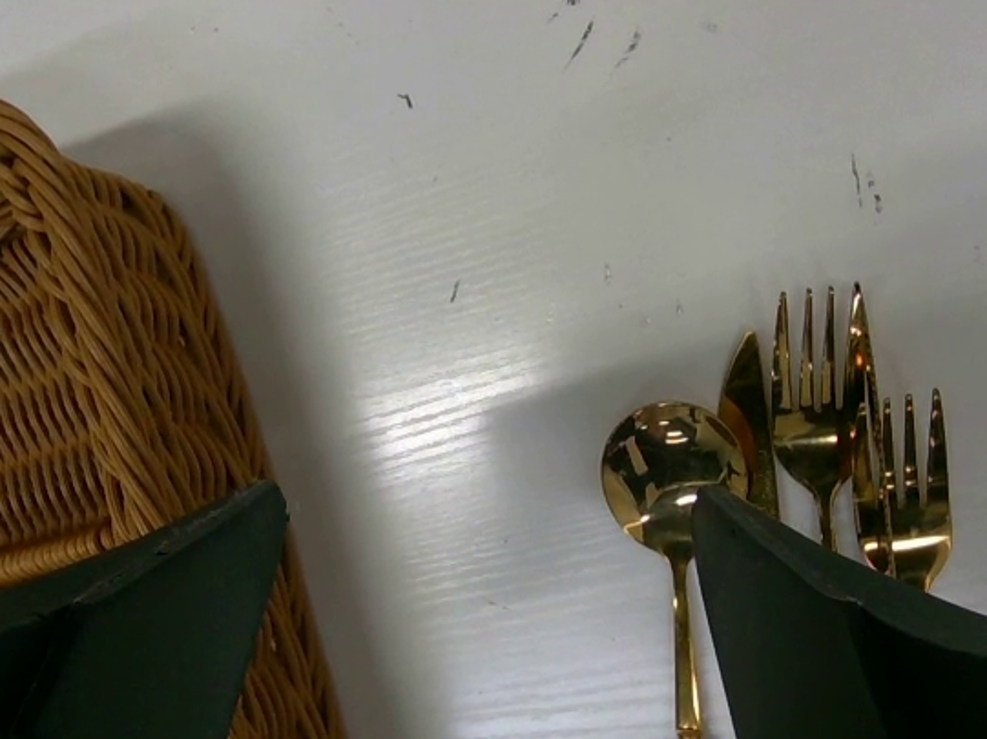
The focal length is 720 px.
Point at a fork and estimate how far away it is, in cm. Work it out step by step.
Position in the image: (810, 431)
Edge pixels: (775, 425), (844, 417)
Apparent span = sqrt((844 - 775)**2 + (425 - 417)**2) = 69 px
Real span ~ 1.8 cm
Depth = focal length * real span / apparent span = 720 * 1.8 / 69 = 18.8 cm
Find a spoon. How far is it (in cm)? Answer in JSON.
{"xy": [672, 449], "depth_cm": 17.9}
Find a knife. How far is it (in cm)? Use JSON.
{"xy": [741, 400], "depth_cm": 19.8}
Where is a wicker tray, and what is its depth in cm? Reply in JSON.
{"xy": [108, 318], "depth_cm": 18.1}
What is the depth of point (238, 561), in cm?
12.5
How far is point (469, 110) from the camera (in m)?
0.211
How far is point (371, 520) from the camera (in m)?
0.233
